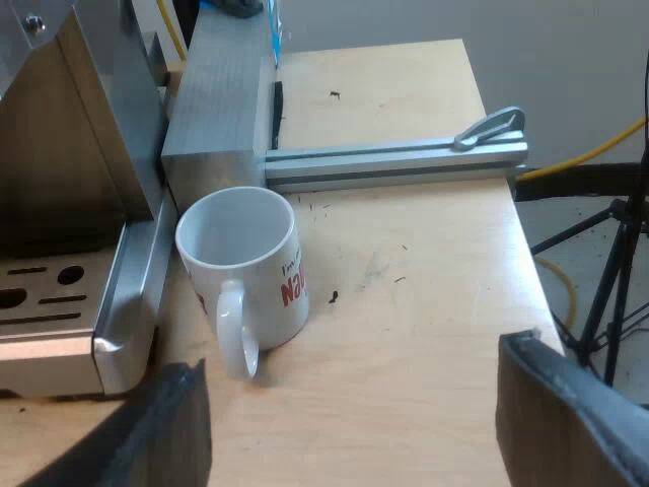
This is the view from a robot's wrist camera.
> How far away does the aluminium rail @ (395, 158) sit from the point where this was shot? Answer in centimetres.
56.1 cm.
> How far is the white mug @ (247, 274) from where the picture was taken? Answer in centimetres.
40.1 cm.
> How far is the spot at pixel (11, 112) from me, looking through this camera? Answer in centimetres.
42.3 cm.
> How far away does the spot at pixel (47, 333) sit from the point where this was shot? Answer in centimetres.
41.7 cm.
